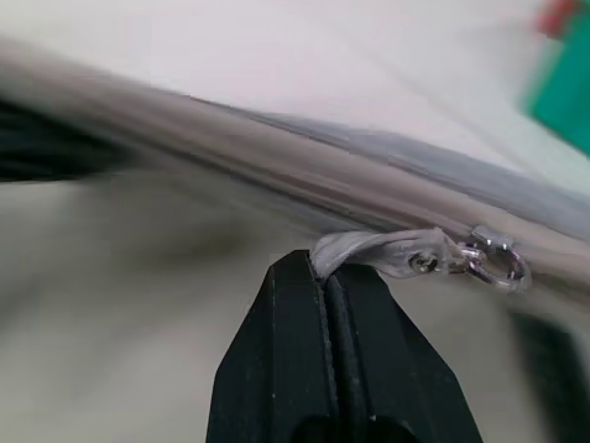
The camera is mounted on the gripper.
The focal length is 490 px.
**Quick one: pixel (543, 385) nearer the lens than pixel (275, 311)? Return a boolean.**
false

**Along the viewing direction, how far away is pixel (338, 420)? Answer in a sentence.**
I'd say 61 millimetres.

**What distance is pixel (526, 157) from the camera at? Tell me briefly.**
Approximately 280 millimetres.

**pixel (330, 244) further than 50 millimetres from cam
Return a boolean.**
true

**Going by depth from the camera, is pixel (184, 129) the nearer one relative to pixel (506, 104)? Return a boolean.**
true

